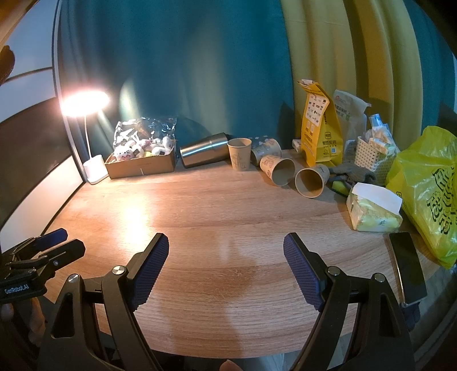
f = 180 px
Putting the desk lamp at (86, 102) into the spot the paper cup at (237, 148) currently occupies means moving it which way in the image, right or left? Format: JSON
Answer:
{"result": "right"}
If you stood in front of the camera facing into its lens, which hand would be on the side of the desk lamp: right or left? Format: JSON
Answer:
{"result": "right"}
If you number the objects in this photo along a horizontal line so that the paper cup at (237, 148) gets a larger number than the printed cup at (311, 179), do you start counting from the right or left? Format: JSON
Answer:
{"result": "right"}
Scanning the photo from top to bottom, do you reach the printed cup at (311, 179) before the desk lamp? Format: JSON
Answer:
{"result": "no"}
One statement says the yellow pouch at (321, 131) is right of the image centre; another says it is left. Which should be accepted, the second or the first? Format: JSON
Answer:
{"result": "the first"}
